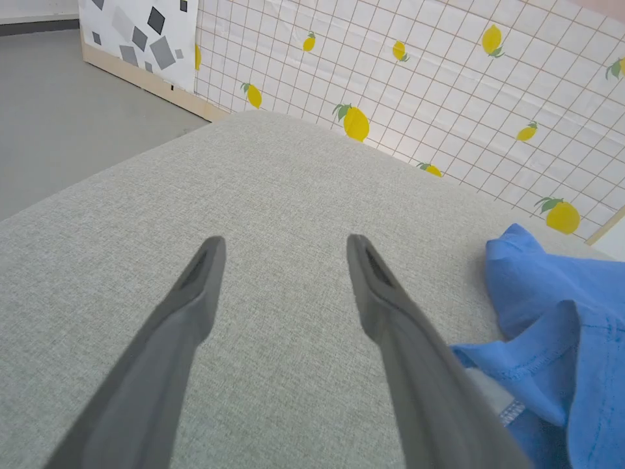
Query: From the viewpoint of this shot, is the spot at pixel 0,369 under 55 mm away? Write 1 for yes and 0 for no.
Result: 0
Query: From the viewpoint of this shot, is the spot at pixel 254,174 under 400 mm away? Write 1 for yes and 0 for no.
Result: 1
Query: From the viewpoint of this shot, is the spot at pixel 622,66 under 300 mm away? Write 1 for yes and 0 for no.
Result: 0
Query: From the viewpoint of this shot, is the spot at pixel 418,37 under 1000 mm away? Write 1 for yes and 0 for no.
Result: 1
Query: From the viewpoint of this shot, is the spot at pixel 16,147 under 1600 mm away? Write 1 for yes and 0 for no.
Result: 1
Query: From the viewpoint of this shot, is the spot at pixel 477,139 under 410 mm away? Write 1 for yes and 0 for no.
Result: 0
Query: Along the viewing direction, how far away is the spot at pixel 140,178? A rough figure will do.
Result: 263 mm
